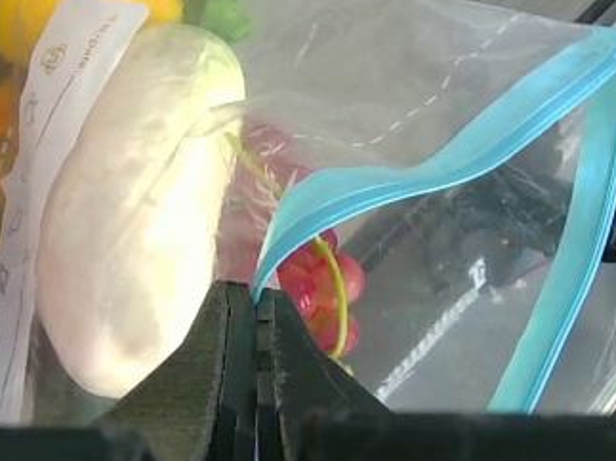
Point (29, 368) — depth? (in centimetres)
21.5 cm.
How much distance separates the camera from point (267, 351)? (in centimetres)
10.6 cm.
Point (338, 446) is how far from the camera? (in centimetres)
3.5 cm.
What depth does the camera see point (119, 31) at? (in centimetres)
22.2 cm.
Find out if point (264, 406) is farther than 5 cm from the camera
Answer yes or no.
Yes.
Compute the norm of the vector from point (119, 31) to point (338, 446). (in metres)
0.208 m.
